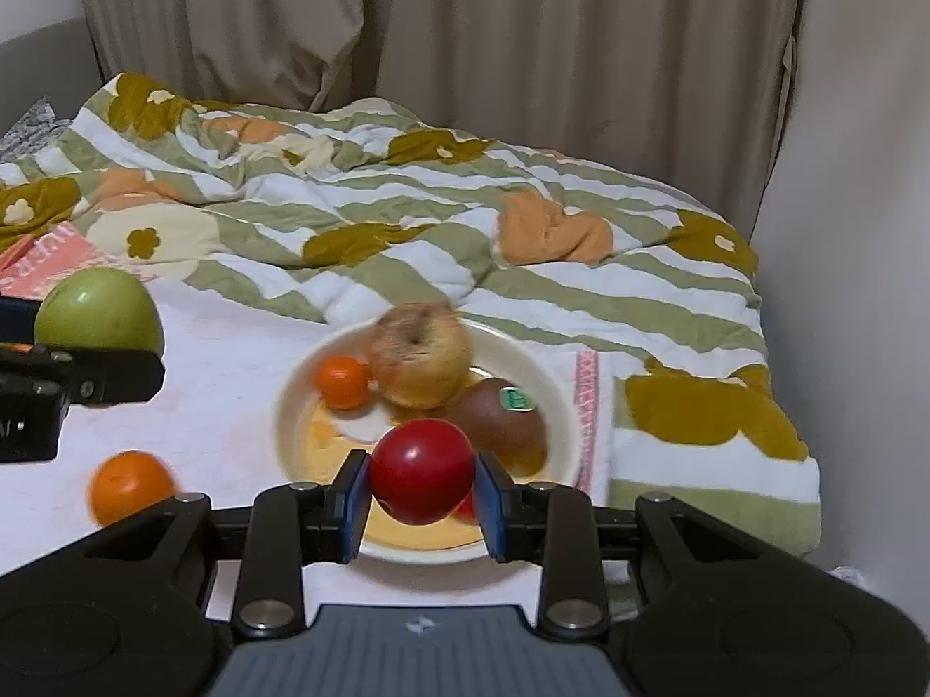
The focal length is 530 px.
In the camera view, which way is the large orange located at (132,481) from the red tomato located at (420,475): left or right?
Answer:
Left.
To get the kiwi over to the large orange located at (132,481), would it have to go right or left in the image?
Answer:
Left.
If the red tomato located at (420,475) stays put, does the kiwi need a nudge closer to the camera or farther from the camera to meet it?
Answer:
Closer.
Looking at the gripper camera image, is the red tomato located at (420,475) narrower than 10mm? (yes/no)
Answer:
No.
